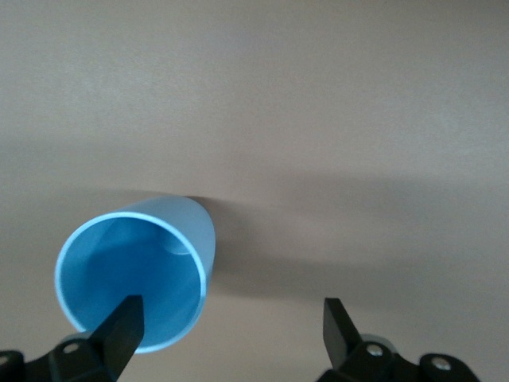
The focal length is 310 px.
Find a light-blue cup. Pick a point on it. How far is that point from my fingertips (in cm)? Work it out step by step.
Where the fingertips would meet: at (236, 304), depth ≈ 16.4 cm
Light-blue cup: at (151, 248), depth ≈ 25.0 cm
Forward = object depth − fingertip depth = 25.0 − 16.4 = 8.6 cm
Right of the fingertips ≈ -7.5 cm
Down from the fingertips ≈ -1.4 cm
Total distance = √(forward² + right² + down²) = √(8.6² + (-7.5)² + (-1.4)²) = 11.5 cm
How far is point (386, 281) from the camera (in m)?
0.266
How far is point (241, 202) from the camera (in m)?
0.256
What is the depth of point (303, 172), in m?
0.250
